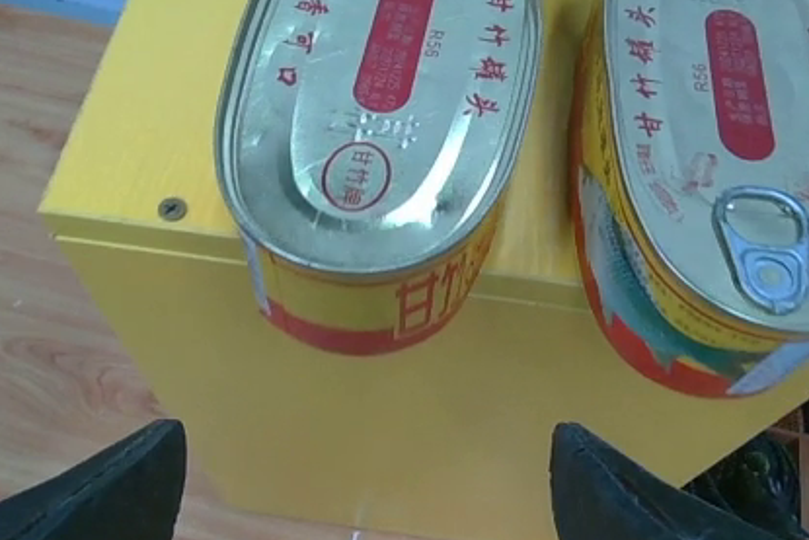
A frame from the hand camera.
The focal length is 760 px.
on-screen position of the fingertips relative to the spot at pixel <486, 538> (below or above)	above
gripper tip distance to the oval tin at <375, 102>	7.9 centimeters
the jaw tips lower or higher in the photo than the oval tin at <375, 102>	lower
